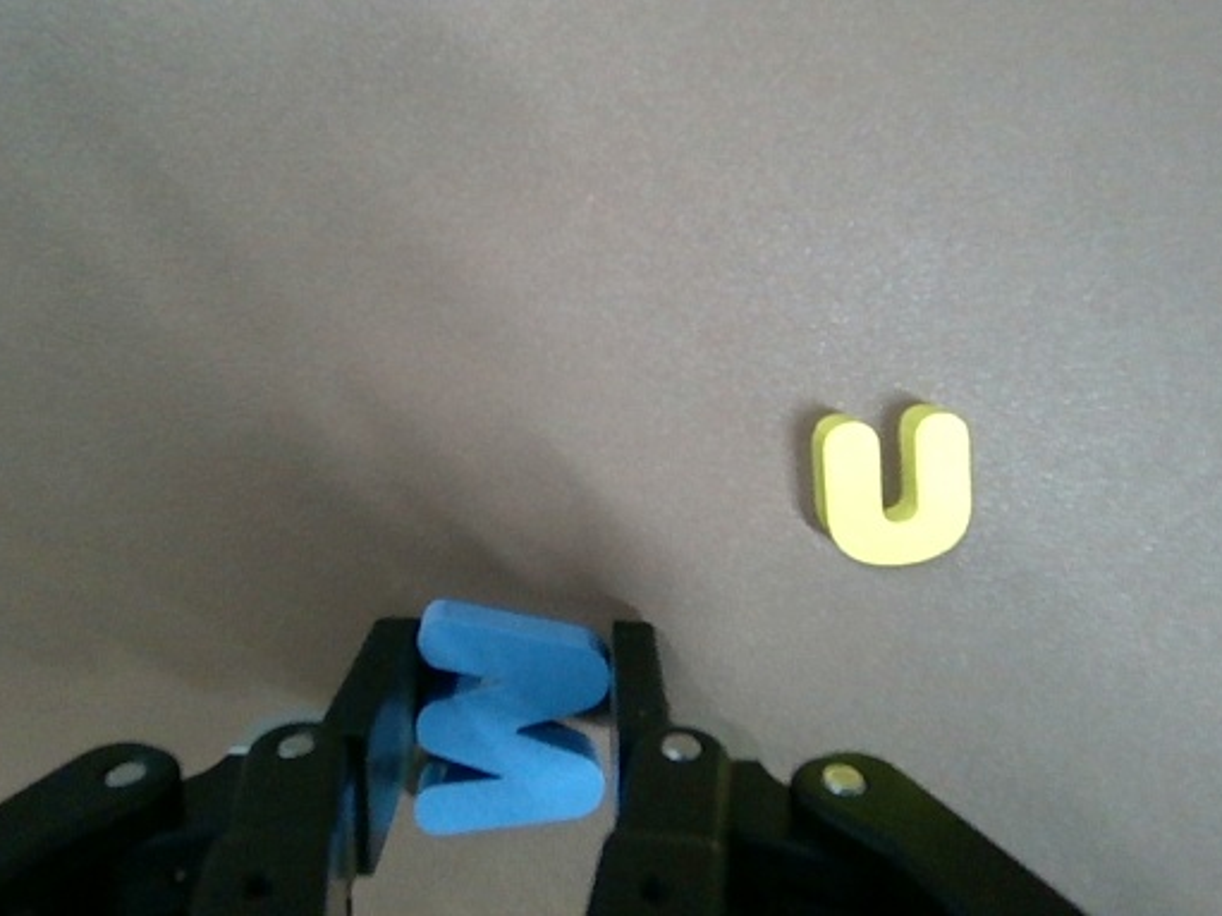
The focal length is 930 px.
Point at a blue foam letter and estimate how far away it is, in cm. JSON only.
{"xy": [510, 766], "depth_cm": 14.2}
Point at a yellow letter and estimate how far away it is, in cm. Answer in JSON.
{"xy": [926, 522], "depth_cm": 14.8}
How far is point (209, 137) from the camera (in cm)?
14.3
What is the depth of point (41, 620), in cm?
15.4
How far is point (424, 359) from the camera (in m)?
0.150
